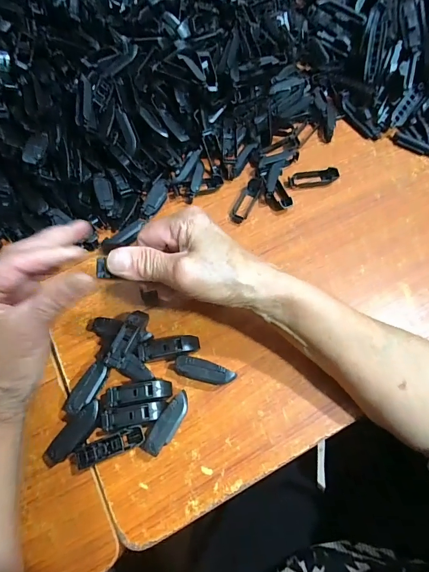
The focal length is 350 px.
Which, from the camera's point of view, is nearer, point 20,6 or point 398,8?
point 20,6

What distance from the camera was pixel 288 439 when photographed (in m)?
0.298

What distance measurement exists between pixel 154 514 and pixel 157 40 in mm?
476

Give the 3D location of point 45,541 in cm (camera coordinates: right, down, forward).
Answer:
(-13.2, 20.0, 27.2)

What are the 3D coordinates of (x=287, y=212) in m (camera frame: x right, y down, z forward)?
(0.082, -0.082, 0.389)

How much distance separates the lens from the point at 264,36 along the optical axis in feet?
1.402

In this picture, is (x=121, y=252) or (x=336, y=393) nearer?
(x=121, y=252)

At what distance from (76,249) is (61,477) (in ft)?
0.625

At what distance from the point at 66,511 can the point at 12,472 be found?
0.194 ft

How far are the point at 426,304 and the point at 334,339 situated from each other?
0.143 m

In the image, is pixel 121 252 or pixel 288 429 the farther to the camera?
pixel 288 429

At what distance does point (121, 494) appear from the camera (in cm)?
28.2

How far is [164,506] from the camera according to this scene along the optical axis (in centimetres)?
27.8

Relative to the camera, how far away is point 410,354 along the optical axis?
26.4cm

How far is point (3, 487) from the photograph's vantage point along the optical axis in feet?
0.811

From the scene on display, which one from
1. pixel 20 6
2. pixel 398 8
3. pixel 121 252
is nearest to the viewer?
pixel 121 252

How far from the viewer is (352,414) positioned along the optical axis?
302 mm

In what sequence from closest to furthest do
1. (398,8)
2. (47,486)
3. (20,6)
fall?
(47,486) < (20,6) < (398,8)

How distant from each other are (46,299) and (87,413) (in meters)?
0.108

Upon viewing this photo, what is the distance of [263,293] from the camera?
0.258 metres

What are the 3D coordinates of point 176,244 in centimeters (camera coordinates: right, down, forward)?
(-3.0, -3.2, 26.9)

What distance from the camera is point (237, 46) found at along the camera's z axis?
1.328ft

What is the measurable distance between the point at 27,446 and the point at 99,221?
0.736 feet
